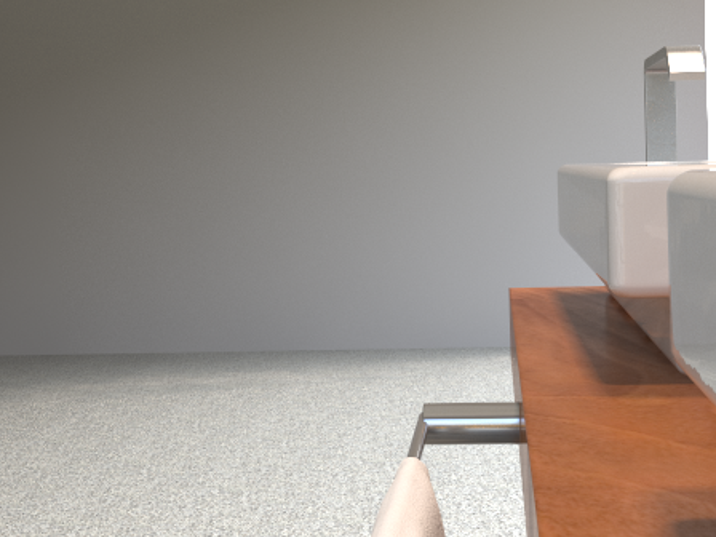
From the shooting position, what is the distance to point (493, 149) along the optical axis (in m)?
6.53

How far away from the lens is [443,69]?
6.53m

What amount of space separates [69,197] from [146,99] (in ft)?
1.94

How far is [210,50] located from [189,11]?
0.68ft

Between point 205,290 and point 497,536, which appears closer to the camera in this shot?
point 497,536

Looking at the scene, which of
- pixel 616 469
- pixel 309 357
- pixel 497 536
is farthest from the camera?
pixel 309 357

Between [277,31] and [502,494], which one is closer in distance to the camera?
[502,494]

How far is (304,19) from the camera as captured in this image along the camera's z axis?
657 cm

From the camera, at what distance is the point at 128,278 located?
675 cm

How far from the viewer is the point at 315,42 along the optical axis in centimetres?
657

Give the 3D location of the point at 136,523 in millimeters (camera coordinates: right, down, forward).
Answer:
(-541, 621, 3524)

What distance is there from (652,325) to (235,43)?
565 cm

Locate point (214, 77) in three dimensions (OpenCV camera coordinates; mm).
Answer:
(-672, -899, 6633)

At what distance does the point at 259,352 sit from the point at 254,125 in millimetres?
1062

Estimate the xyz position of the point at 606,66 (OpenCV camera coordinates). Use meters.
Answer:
(1.14, -0.93, 6.46)

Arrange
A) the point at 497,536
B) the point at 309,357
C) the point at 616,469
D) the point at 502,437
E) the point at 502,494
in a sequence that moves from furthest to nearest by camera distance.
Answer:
1. the point at 309,357
2. the point at 502,494
3. the point at 497,536
4. the point at 502,437
5. the point at 616,469

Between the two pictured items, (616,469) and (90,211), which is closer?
(616,469)

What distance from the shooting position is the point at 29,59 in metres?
6.71

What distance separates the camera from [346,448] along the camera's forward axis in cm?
436

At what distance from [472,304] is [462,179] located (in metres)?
0.58

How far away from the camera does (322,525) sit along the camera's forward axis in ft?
11.3

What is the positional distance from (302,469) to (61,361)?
8.96 ft

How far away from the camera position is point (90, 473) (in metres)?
4.11
